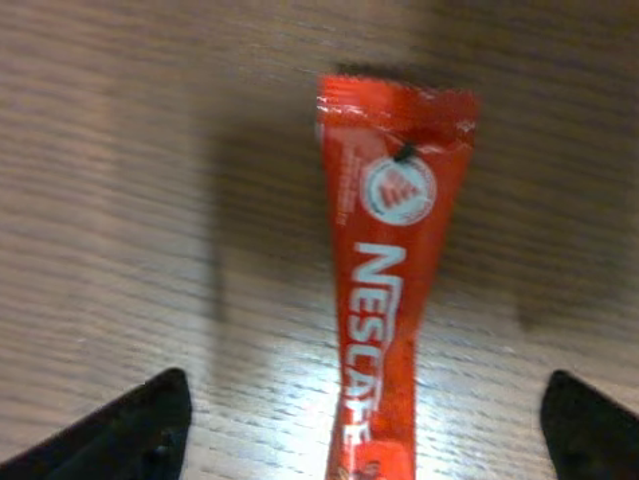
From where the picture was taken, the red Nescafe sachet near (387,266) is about 9.5 cm away.
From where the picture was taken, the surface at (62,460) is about 6.4 cm away.
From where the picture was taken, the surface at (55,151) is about 11.4 cm away.
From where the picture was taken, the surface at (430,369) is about 11.3 cm away.
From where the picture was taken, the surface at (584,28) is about 9.3 cm away.
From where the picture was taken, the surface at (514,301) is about 10.6 cm away.
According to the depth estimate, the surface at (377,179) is 9.4 cm from the camera.
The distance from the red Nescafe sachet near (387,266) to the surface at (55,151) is 8.7 cm.
